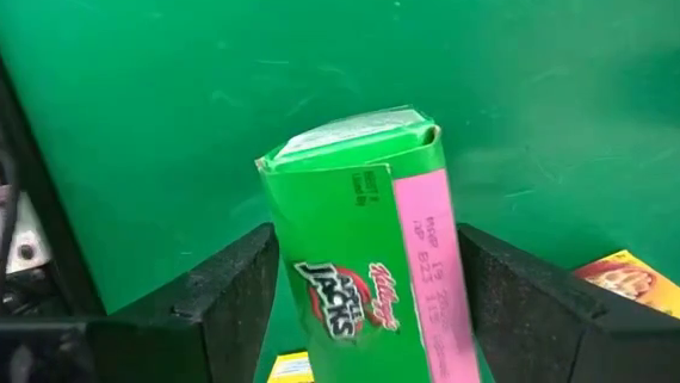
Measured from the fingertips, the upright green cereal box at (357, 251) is 2.3 cm away.
